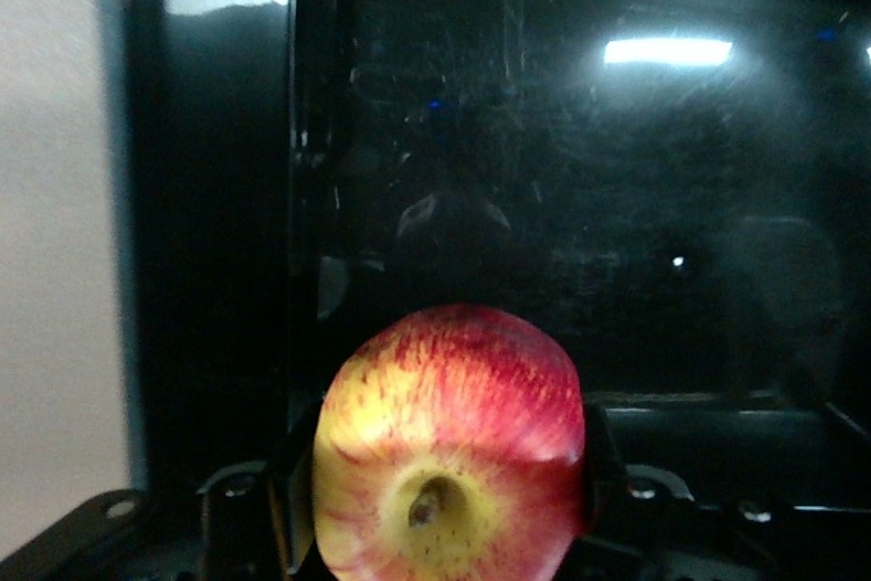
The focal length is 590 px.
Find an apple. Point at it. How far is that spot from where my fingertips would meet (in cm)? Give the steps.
Where the fingertips would meet: at (455, 451), depth: about 16.4 cm
Apple: at (449, 450), depth: about 12.8 cm
Forward = object depth - fingertip depth = 12.8 - 16.4 = -3.6 cm
Right of the fingertips: about 0.1 cm
Down from the fingertips: about -1.4 cm
Distance = sqrt(forward^2 + right^2 + down^2) = sqrt((-3.6)^2 + 0.1^2 + (-1.4)^2) = 3.9 cm
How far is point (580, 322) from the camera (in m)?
0.24
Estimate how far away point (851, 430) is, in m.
0.26
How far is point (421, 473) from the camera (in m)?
0.13
